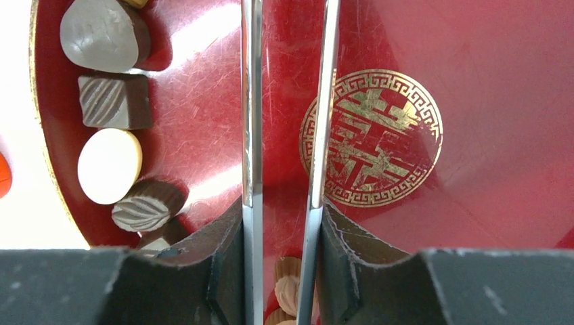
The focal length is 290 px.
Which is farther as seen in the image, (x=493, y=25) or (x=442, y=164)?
(x=442, y=164)

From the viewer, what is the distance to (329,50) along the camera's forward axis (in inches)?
4.13

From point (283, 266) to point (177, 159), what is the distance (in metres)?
0.08

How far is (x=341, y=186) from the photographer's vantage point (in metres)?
0.15

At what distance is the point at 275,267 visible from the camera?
16.7cm

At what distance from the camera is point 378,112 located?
0.14m

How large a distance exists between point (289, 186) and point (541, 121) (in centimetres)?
12.4

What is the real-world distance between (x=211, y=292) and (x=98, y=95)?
0.11 meters

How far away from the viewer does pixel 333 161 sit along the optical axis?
148 millimetres

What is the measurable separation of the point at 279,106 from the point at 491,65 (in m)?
0.10

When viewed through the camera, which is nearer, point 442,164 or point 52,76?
point 52,76

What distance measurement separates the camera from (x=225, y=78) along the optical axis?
138 millimetres

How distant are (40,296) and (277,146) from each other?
0.396 ft

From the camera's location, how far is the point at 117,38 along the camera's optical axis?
120 millimetres

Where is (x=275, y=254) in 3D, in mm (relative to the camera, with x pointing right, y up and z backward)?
(-6, -52, -167)

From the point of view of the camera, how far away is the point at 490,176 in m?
0.15

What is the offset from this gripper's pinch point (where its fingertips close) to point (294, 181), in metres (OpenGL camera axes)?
(0.006, 0.007, -0.003)

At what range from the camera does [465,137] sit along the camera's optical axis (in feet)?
0.46

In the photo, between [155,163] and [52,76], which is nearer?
[52,76]

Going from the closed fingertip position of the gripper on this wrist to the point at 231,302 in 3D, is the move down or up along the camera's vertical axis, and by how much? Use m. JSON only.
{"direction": "down", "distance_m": 0.025}

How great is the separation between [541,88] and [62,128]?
220 mm

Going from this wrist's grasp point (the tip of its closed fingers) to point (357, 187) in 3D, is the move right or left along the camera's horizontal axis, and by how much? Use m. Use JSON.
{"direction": "right", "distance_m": 0.039}

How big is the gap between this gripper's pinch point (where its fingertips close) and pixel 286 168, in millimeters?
15

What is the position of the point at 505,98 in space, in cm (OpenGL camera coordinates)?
(10.2, 3.0, -13.5)

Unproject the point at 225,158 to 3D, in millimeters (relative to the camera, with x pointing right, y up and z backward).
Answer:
(-31, 3, -150)
